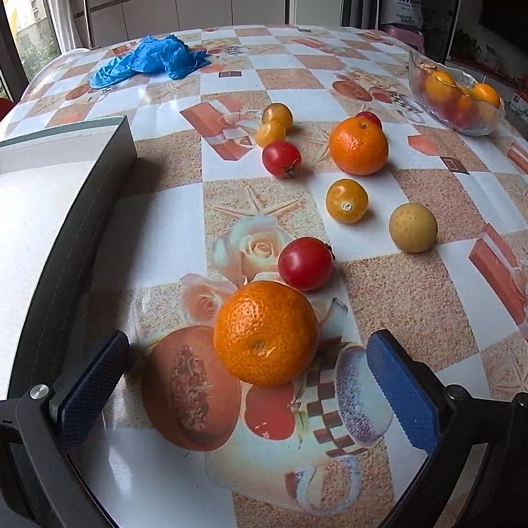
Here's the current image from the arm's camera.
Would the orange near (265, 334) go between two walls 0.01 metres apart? No.
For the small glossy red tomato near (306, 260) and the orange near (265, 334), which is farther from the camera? The small glossy red tomato.
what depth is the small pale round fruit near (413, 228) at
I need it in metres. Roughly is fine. About 0.12 metres.
